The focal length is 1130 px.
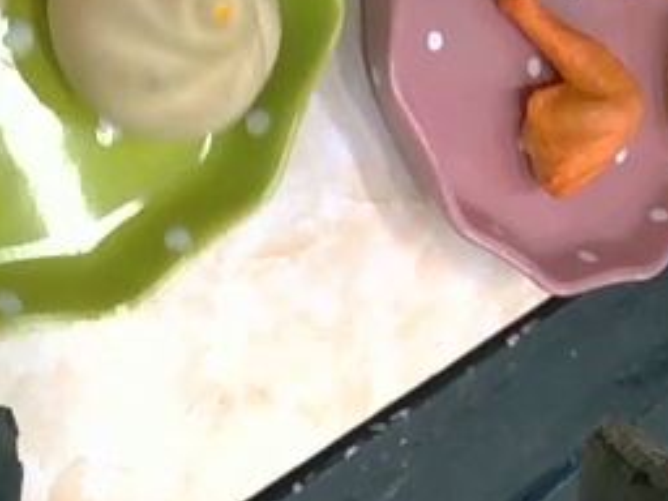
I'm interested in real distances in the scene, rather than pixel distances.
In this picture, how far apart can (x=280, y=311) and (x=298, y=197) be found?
35 millimetres

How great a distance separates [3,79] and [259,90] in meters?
0.07

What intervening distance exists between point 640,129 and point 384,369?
13.5 cm

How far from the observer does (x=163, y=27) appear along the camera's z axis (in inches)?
10.31

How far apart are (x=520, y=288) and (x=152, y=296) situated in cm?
14.8

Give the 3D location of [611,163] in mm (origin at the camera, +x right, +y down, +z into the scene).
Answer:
(98, -31, 407)

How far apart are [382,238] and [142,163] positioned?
0.10 m

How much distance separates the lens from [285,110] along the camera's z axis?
0.993 ft

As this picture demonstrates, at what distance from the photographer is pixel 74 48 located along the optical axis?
0.27 meters

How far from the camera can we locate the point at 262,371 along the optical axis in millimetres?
336

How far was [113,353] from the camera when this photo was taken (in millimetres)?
305

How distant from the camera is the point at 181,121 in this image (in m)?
0.27

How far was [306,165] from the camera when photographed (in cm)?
33.9

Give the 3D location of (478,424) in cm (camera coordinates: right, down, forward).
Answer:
(5.0, 6.1, 39.3)

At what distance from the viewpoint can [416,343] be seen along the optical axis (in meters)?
0.37

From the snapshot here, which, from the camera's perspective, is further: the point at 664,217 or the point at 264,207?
the point at 664,217

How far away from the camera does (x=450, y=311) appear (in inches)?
15.00

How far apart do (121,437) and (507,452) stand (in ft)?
0.51

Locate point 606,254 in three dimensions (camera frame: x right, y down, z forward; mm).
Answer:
(96, 2, 405)
